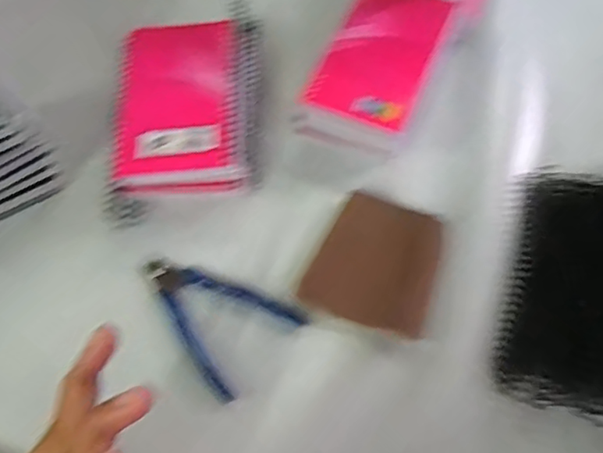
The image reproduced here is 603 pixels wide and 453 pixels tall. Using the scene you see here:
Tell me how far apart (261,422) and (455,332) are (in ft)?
0.45

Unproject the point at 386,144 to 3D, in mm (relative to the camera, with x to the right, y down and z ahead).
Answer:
(67, -63, 430)

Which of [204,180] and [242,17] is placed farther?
[242,17]

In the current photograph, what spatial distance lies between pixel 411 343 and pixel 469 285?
0.183 feet

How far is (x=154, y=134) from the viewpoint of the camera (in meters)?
0.40

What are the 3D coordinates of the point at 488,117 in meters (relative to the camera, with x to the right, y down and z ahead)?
(0.152, -0.088, 0.437)

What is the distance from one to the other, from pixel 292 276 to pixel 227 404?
0.09 meters

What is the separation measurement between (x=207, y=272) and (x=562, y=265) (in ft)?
0.80

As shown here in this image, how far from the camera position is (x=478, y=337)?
367mm

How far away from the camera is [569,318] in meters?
0.35

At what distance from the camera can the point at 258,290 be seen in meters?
0.41

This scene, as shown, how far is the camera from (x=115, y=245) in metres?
0.42

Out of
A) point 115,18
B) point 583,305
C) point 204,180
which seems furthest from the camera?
point 115,18

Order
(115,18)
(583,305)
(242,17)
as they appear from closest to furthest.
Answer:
1. (583,305)
2. (242,17)
3. (115,18)

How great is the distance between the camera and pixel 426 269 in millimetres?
386

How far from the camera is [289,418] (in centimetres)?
37.0

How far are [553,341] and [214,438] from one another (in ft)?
0.73

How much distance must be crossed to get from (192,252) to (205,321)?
50mm

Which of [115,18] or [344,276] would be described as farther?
[115,18]

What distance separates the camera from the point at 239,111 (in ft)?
1.34

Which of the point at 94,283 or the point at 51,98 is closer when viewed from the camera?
the point at 94,283

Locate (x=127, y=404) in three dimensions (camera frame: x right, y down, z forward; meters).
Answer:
(-0.066, 0.068, 0.233)

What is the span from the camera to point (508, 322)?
0.37 meters
